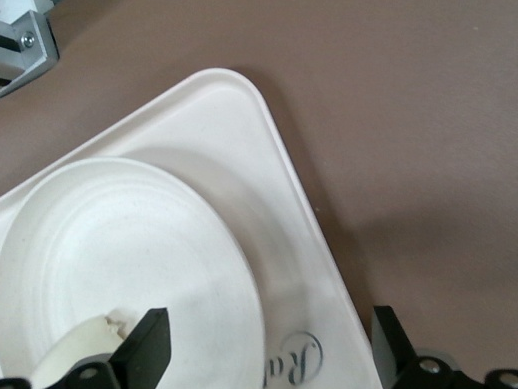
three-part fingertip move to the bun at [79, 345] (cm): 12.2 left; 5.2 down; 6.7 forward
